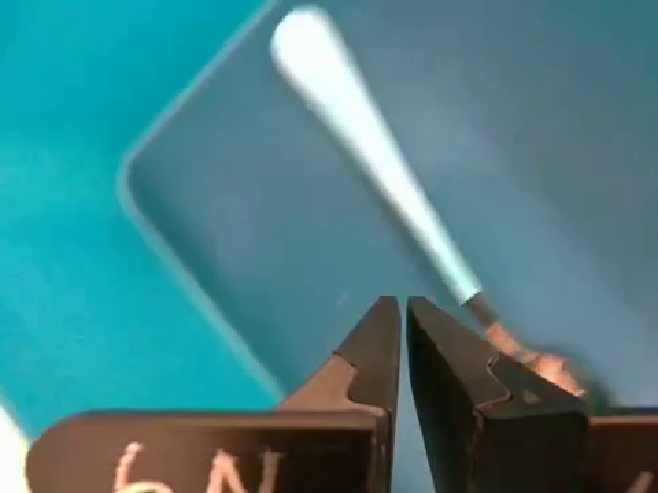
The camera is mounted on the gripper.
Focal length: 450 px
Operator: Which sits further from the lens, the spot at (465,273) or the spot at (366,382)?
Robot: the spot at (465,273)
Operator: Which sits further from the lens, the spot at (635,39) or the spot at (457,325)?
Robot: the spot at (635,39)
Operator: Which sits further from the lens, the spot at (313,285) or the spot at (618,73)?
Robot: the spot at (313,285)
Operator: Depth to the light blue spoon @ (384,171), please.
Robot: 134 millimetres
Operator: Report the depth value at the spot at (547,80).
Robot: 117 millimetres
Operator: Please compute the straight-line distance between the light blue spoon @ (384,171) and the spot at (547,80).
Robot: 52 millimetres
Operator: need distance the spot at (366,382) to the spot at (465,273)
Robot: 76 millimetres
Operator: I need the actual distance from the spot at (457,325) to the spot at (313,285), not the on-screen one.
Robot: 67 millimetres
